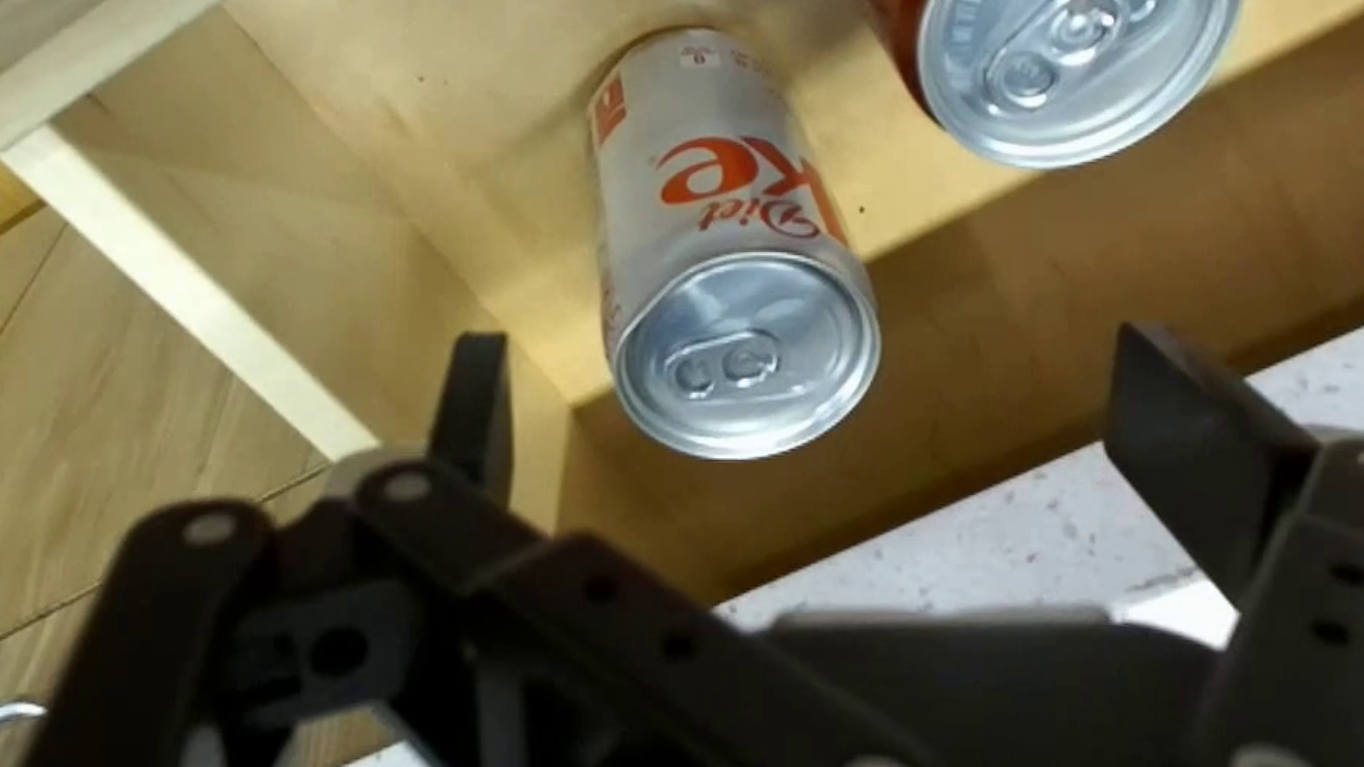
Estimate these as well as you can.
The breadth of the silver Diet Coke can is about 47 mm.
